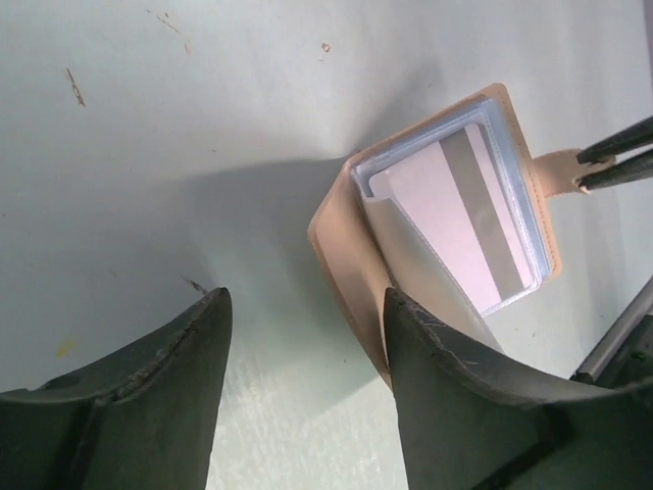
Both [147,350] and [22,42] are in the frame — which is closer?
[147,350]

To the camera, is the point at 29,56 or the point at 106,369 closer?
the point at 106,369

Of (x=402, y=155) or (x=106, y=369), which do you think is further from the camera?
(x=402, y=155)

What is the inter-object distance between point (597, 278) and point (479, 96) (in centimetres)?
27.6

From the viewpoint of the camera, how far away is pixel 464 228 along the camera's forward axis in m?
0.200

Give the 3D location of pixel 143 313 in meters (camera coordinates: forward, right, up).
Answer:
(0.134, -0.057, -0.021)

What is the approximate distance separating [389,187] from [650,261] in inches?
17.81

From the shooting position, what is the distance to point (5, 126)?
113mm

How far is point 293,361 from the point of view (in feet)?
0.562

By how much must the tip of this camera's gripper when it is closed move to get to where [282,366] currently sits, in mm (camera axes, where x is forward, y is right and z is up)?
(18, -10, -28)

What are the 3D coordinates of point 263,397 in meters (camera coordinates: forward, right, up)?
(0.162, -0.023, -0.057)

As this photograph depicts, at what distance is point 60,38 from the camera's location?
122 mm

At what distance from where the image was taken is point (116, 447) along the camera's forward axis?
0.061 metres

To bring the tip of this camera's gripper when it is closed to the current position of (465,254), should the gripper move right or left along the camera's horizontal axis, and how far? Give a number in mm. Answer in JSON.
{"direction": "right", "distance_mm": 71}

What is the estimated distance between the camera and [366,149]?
0.195 metres

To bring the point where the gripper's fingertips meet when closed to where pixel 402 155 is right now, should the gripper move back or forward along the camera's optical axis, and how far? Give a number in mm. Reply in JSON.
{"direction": "forward", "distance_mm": 39}

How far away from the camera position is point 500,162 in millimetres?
195

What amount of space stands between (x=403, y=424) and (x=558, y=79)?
33.3 centimetres

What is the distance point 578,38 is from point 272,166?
349mm

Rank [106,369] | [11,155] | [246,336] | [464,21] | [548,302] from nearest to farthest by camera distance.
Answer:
[106,369] < [11,155] < [246,336] < [464,21] < [548,302]

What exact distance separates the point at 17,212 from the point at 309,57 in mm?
123

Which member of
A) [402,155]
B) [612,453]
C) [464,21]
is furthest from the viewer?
[464,21]

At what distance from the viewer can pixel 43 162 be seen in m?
0.118

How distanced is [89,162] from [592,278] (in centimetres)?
39.3

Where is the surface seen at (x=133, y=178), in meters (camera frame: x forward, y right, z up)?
(0.134, -0.060, 0.021)

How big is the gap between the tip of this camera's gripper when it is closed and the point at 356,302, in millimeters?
18

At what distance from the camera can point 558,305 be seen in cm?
33.2
